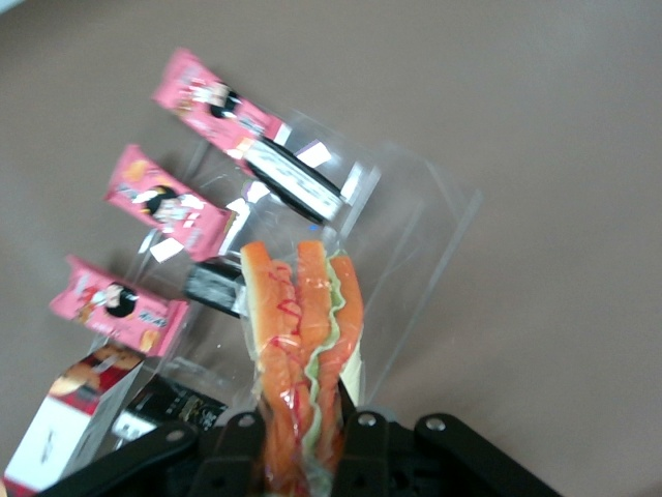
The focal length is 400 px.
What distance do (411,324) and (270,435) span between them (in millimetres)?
336

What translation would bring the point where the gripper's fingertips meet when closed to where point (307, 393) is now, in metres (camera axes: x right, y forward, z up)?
(0.002, -0.038, 0.011)

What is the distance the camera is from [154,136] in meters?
0.417

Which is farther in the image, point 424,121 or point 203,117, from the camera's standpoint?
point 424,121

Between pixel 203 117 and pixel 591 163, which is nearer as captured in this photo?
pixel 203 117

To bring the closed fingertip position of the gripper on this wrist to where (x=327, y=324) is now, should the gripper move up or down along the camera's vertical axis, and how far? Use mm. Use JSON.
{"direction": "up", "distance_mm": 29}

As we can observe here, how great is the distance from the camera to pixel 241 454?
0.308 feet

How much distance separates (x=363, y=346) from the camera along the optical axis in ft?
1.427

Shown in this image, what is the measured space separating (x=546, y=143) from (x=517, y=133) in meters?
0.034

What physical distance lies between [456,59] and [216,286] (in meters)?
0.338

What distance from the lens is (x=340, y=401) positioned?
0.121 metres

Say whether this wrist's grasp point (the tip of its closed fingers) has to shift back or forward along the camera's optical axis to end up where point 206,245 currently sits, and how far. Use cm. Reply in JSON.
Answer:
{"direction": "forward", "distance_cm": 20.5}

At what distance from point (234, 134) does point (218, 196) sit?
87mm

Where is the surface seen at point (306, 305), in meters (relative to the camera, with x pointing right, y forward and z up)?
(-0.010, 0.132, -0.019)

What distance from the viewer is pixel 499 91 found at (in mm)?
421

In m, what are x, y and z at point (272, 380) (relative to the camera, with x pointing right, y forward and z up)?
(-0.019, 0.119, -0.039)

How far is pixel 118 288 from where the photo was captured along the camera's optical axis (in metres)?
0.360

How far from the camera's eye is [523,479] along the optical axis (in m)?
0.084

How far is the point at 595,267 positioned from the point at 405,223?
0.707ft

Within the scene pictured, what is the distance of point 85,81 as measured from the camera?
0.413 meters

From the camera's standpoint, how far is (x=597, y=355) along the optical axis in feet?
1.443

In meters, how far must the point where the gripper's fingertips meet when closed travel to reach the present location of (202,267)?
0.159

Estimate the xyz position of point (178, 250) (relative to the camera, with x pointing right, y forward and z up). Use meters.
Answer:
(-0.166, 0.421, -0.001)

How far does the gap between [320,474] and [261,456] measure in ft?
0.054

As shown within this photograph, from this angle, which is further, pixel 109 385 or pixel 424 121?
pixel 424 121
